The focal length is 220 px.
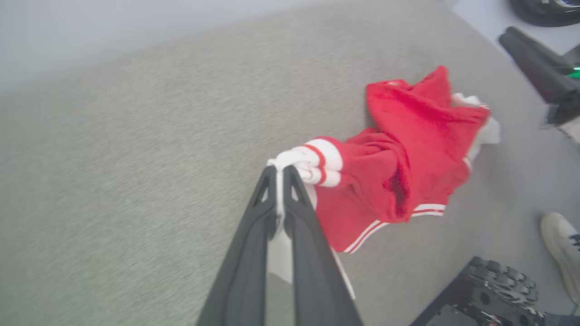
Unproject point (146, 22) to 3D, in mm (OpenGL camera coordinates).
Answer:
(-303, 287, -461)

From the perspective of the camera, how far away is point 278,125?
0.963 ft

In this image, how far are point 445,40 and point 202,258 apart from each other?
0.58 metres

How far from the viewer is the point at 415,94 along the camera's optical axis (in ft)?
0.98

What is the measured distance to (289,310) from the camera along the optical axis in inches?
8.65

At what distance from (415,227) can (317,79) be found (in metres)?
0.24

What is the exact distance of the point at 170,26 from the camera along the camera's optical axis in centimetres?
49.4

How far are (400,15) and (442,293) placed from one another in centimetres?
51.0

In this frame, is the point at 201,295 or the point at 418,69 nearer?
the point at 201,295

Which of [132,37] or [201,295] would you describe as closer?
[201,295]

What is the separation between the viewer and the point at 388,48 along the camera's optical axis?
1.297 feet

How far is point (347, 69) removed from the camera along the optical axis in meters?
0.35

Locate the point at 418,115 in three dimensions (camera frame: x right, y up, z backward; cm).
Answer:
(17.6, 5.5, -29.5)

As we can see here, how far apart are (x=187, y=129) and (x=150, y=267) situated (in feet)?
0.51

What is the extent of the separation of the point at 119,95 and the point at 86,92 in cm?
4.9

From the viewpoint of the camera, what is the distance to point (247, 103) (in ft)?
0.99

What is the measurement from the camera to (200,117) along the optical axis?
286 mm

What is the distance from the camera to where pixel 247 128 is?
28.5 centimetres

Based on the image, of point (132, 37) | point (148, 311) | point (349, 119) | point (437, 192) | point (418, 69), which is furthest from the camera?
point (132, 37)

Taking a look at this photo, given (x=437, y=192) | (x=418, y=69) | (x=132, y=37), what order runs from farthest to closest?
1. (x=132, y=37)
2. (x=418, y=69)
3. (x=437, y=192)

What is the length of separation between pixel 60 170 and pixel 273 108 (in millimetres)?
259

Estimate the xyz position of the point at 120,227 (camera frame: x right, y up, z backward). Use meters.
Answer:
(-0.172, -0.074, -0.222)

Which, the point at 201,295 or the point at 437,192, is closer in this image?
the point at 201,295
